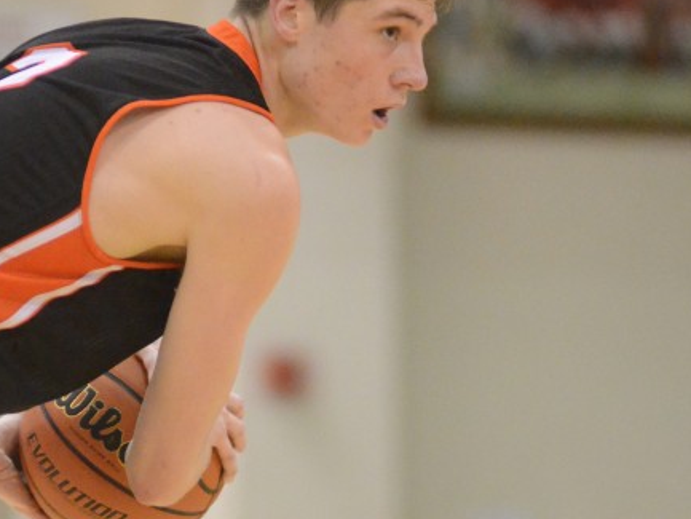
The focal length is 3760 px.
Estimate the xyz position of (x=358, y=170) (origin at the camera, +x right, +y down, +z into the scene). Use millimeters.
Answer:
(65, -452, 19018)

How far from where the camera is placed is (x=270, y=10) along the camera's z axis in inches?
231

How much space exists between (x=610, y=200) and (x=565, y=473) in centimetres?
155

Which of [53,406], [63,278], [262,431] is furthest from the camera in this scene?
[262,431]

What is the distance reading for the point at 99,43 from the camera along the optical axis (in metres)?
5.59

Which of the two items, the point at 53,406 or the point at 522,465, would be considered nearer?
the point at 53,406

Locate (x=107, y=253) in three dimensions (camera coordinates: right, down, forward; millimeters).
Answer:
(-338, -9, 5349)

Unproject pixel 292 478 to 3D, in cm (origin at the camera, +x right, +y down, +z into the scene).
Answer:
(-26, 109, 1879)

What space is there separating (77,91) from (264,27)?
0.56 meters

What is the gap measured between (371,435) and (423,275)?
1332 millimetres

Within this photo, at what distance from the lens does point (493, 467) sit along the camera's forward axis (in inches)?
796

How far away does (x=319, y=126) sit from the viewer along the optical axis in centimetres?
597

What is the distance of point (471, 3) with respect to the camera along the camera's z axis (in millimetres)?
20397

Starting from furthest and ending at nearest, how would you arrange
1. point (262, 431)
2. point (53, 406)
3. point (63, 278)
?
point (262, 431)
point (53, 406)
point (63, 278)

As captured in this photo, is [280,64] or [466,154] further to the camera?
[466,154]

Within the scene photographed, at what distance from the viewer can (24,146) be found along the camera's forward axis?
5322 millimetres

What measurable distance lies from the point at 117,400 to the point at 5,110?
3.64ft

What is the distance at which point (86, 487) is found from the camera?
619cm

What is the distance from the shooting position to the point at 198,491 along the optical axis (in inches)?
245

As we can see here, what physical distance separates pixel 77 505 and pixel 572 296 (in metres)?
14.5

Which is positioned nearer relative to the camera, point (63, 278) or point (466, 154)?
point (63, 278)

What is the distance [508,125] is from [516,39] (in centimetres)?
48

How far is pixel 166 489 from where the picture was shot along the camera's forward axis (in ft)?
18.3
